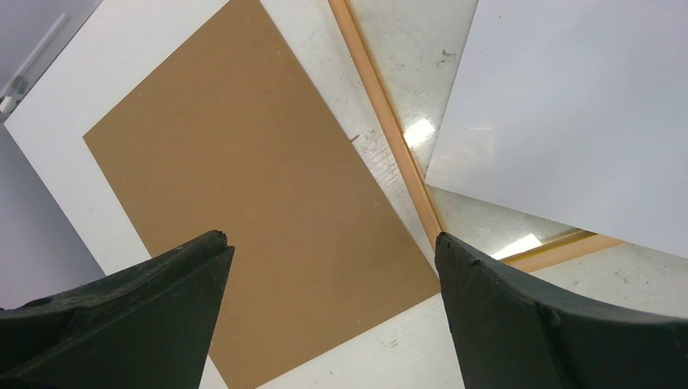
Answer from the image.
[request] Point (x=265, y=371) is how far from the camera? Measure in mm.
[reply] 436
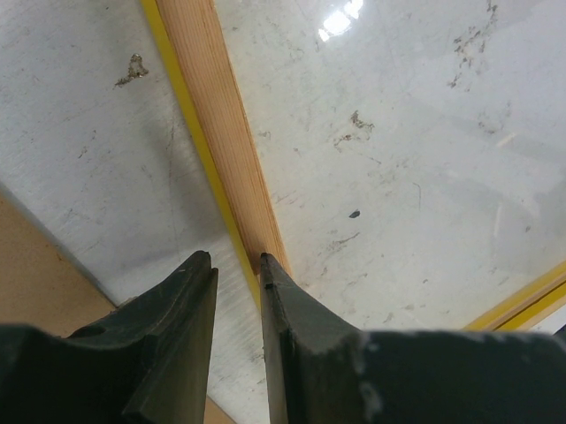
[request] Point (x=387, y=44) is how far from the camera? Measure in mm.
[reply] 160
